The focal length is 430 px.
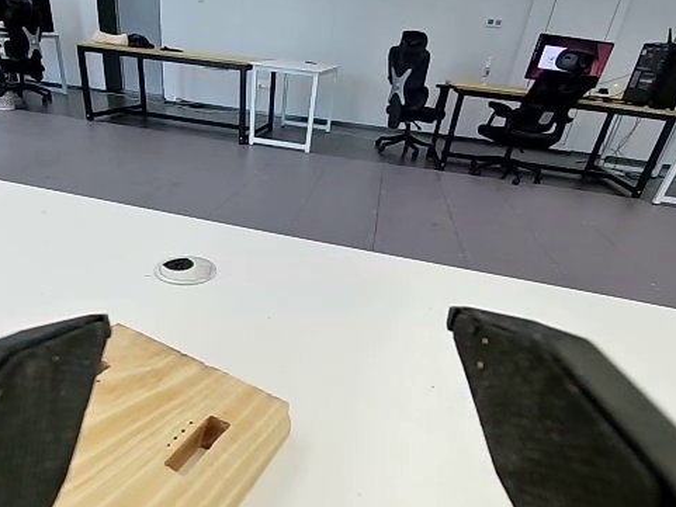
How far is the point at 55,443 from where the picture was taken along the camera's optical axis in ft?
0.230

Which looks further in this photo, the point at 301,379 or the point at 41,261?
the point at 41,261

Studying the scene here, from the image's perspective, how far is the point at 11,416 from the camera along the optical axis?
0.193 feet

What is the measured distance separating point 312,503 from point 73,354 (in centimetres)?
14.9

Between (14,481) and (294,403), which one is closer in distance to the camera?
(14,481)

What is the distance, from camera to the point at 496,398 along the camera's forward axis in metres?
0.085

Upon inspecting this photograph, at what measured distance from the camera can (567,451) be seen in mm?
65

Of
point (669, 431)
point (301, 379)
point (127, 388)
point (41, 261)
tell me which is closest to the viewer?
point (669, 431)

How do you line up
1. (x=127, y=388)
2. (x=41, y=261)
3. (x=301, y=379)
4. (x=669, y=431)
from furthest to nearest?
(x=41, y=261) → (x=301, y=379) → (x=127, y=388) → (x=669, y=431)

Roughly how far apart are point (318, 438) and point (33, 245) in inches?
12.48

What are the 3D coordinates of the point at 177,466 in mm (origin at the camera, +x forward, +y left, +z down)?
(175, 70, 93)

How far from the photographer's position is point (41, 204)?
0.430m

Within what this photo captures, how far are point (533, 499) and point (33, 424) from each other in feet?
0.274

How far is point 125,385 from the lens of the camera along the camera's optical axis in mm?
196

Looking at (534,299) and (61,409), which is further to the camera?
(534,299)

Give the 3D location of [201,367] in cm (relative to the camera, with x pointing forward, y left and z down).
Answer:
(22.2, 7.4, 6.2)

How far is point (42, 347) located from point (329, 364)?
0.221m

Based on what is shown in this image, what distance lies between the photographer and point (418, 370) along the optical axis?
28.8 centimetres

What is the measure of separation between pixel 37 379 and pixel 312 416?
0.595 feet

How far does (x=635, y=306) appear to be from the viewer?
1.351 feet

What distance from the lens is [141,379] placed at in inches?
7.98

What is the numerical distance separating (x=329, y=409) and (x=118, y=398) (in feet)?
0.367

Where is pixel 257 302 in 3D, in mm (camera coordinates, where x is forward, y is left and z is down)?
(328, 63, 39)
